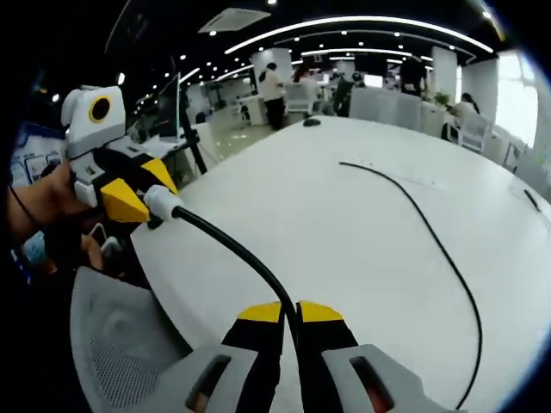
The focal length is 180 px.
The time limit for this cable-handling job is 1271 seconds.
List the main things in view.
Table, black cables, grippers, chairs, people, ceiling lights, windows
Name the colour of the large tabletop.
The large tabletop is white.
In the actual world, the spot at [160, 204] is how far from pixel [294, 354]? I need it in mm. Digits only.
220
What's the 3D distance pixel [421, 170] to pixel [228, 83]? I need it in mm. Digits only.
6161
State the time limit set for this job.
1271 seconds
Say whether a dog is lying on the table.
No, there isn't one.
